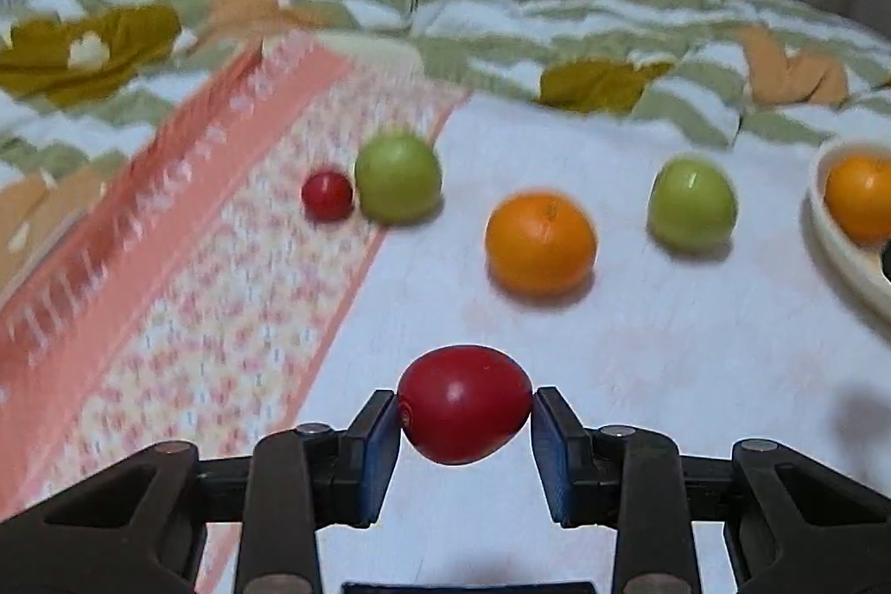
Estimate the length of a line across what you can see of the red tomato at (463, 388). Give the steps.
True size ≈ 2.7 cm
Edges: (457, 346), (475, 460)
Size in the image = sqrt((475 - 457)^2 + (460 - 346)^2) = 115 px
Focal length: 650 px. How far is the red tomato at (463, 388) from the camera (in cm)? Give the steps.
Depth = focal length * true size / size in the image = 650 * 2.7 / 115 = 15.3 cm
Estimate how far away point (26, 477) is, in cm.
24.8
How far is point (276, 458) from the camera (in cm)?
9.7
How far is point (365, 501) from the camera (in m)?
0.104
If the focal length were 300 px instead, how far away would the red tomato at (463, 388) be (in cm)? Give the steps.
Depth = focal length * true size / size in the image = 300 * 2.7 / 115 = 7.0 cm
